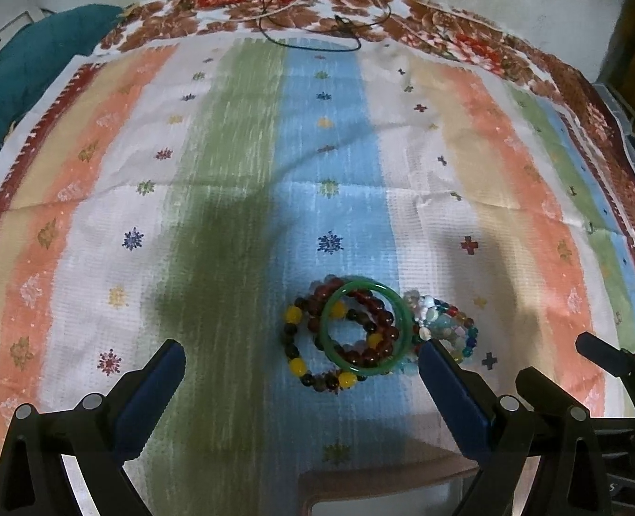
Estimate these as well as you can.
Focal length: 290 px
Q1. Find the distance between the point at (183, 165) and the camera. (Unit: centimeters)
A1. Its depth is about 27.5cm.

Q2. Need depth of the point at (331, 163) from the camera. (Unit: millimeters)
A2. Approximately 293mm.

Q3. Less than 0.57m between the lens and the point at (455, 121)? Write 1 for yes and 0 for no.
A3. 1

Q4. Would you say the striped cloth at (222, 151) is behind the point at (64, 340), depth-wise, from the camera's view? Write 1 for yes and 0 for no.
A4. 1

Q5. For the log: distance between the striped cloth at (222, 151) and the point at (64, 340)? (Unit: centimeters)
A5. I'd say 25.4cm.

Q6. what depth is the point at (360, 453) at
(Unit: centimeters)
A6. Roughly 18.0cm from the viewpoint.

